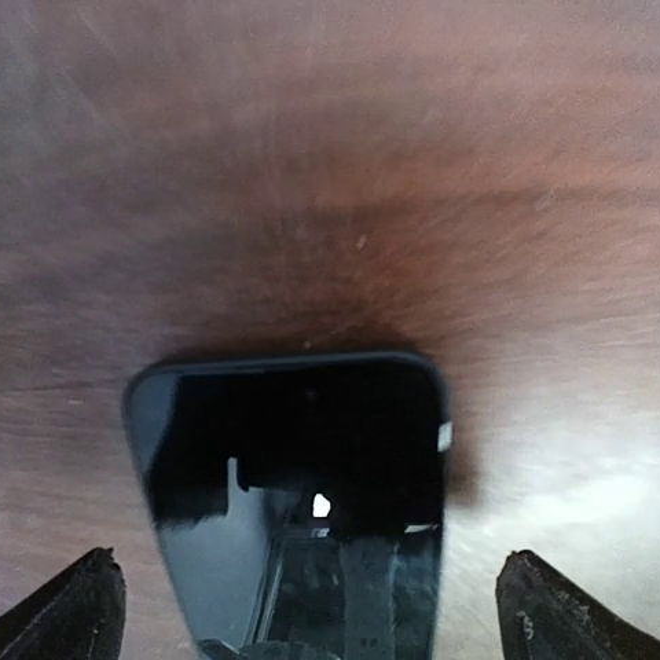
**Question:** How far forward along the tool axis does the black phone at (294, 454) sit relative to the gripper's fingertips?
A: 3.4 centimetres
B: 2.1 centimetres
**Answer:** B

**Question:** in gripper frame, up/down to the black phone at (294, 454)?
A: up: 2.1 centimetres
B: down: 2.1 centimetres
**Answer:** A

**Question:** sideways offset the black phone at (294, 454) vs gripper
**Answer:** Left: 0.4 centimetres

